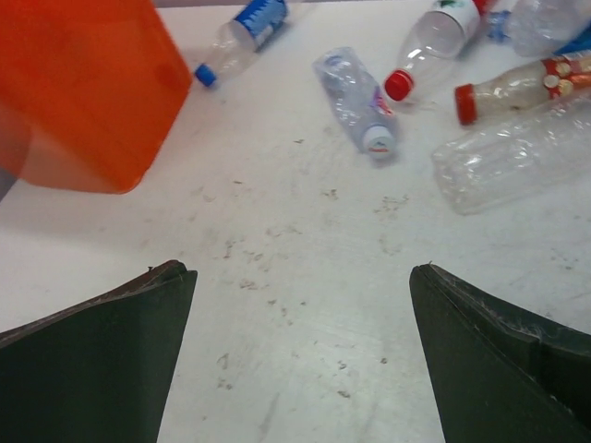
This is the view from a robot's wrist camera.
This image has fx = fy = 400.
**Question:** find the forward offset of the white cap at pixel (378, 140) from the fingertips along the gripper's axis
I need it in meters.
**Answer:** That'd be 0.25 meters.

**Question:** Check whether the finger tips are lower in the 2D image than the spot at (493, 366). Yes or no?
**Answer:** No.

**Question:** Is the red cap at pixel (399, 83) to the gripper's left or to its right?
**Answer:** The answer is right.

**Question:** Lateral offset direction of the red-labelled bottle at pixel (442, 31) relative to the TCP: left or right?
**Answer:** Should be right.

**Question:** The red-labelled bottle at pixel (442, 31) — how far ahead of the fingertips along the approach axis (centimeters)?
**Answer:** It's 39 centimeters.

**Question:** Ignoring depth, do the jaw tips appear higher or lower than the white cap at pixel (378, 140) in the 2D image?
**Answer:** The jaw tips are lower in the 2D image.

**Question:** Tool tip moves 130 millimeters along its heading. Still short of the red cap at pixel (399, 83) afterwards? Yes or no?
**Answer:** yes

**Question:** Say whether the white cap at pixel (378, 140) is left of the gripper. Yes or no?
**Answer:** no

